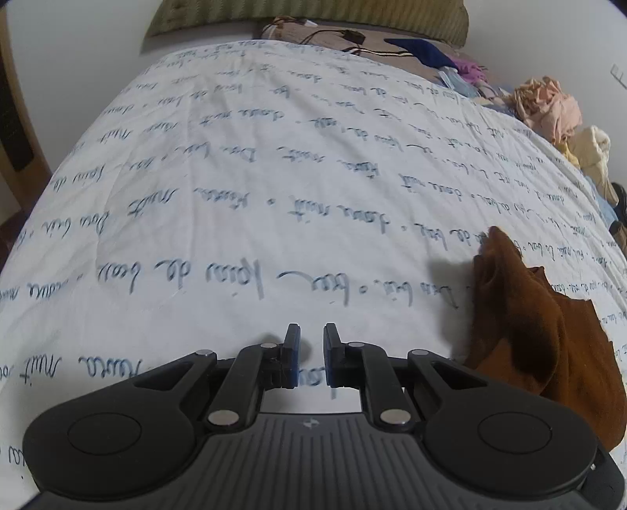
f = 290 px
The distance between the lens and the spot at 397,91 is 0.415 meters.
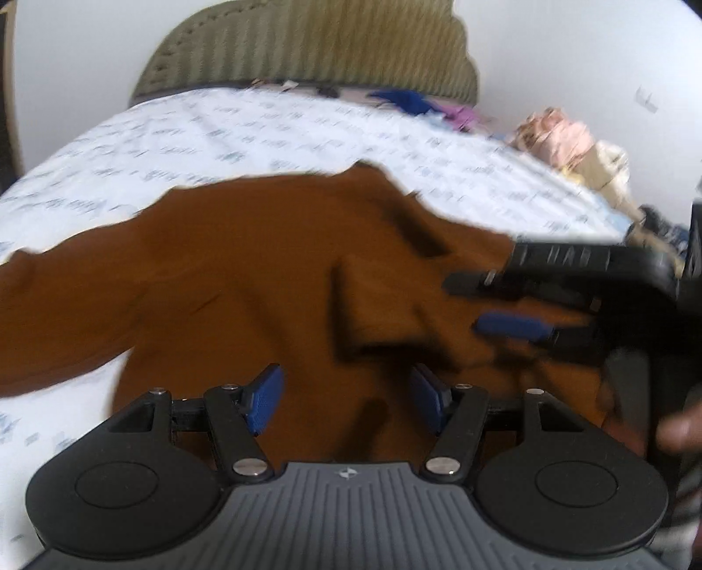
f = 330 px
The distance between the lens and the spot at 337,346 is 0.188 meters.
